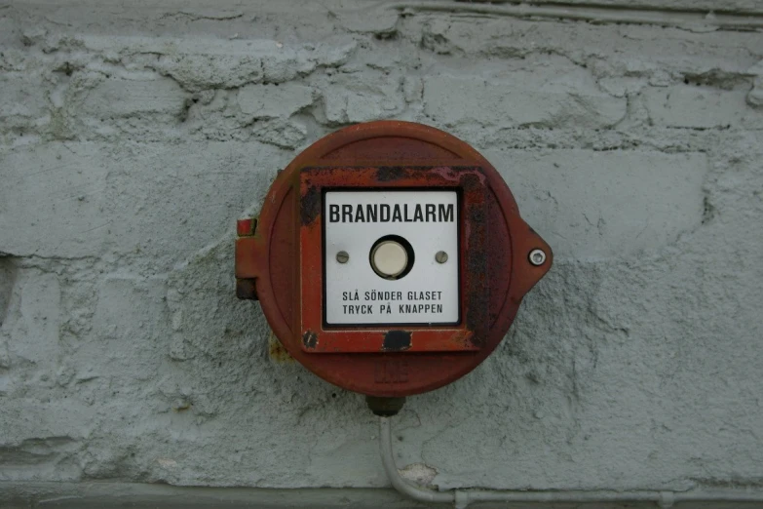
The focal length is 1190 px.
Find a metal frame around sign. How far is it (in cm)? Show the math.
Location: (387, 332)
Edges: (301, 326), (484, 197)
Size in the image = √((484 - 301)² + (326 - 197)²) = 224 px
Physical size ≈ 13.3 cm
Distance = focal length · physical size / size in the image = 1190 · 13.3 / 224 = 70.7 cm
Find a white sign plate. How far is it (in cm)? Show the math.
Location: (359, 243)
Edges: (364, 191), (417, 323)
Size in the image = √((417 - 364)² + (323 - 191)²) = 142 px
Physical size ≈ 8.5 cm
Distance = focal length · physical size / size in the image = 1190 · 8.5 / 142 = 71.2 cm
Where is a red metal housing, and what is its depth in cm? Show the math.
Location: (300, 258)
Edges: (236, 255), (549, 261)
Size in the image = √((549 - 236)² + (261 - 255)²) = 313 px
Physical size ≈ 18.9 cm
Distance = focal length · physical size / size in the image = 1190 · 18.9 / 313 = 71.9 cm
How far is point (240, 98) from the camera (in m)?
0.794
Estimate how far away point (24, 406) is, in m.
0.788
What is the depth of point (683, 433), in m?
0.793
